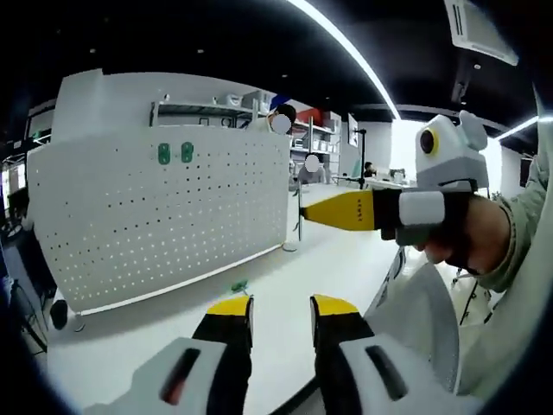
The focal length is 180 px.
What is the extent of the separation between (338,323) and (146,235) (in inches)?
14.86

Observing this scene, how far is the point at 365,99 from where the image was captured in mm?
3743

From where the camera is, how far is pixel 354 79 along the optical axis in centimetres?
274.5

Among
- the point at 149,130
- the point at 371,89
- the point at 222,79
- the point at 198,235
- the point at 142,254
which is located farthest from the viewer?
the point at 371,89

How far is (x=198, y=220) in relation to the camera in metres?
0.386

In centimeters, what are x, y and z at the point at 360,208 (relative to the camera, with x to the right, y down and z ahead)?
(4.9, -0.2, 10.4)

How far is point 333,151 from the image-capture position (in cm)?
433.2

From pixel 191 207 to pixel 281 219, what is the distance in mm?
304

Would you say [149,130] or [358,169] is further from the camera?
[358,169]

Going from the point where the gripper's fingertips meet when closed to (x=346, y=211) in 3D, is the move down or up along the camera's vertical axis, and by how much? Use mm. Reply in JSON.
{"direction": "up", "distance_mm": 50}

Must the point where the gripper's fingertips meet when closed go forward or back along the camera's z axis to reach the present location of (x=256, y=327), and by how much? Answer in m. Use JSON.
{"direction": "forward", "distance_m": 0.169}

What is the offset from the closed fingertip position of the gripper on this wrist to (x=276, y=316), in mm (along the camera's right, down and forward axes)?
(-3, 159, 200)

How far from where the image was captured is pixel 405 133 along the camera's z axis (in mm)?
4147

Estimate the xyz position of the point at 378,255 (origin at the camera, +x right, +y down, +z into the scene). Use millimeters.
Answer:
(338, 151, 550)

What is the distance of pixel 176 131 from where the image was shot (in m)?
0.300

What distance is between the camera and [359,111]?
4619 millimetres

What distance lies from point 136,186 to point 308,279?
44.9cm

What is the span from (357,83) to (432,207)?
165.98 inches

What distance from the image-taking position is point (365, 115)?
4.609 m

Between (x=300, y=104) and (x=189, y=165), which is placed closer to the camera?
(x=189, y=165)

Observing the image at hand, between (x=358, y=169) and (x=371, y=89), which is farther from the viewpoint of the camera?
(x=371, y=89)

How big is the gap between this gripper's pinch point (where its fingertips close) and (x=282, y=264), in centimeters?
40.4

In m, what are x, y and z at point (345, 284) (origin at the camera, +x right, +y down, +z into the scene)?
(0.166, 0.186, 0.416)

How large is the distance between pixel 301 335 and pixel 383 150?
5776 mm

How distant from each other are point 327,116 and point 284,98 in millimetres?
1347

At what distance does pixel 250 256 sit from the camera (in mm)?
532

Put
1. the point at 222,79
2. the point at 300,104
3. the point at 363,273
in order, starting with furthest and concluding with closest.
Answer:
1. the point at 300,104
2. the point at 222,79
3. the point at 363,273
